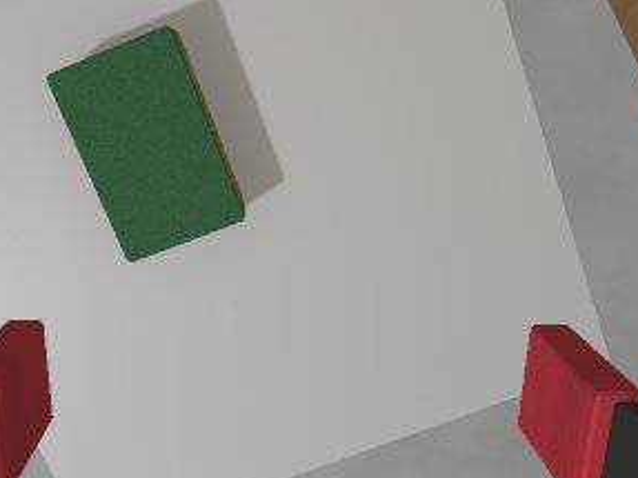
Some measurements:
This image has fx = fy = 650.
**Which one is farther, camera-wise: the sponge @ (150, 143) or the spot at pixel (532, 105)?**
The spot at pixel (532, 105).

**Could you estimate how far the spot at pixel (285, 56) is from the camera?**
About 386 millimetres.

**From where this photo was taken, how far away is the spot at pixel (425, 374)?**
About 446 millimetres.

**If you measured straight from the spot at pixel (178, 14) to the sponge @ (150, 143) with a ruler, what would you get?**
About 81 millimetres.

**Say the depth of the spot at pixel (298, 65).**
About 388 millimetres.

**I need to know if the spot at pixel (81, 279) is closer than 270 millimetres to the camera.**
No.

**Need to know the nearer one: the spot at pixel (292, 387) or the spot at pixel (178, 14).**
The spot at pixel (178, 14).

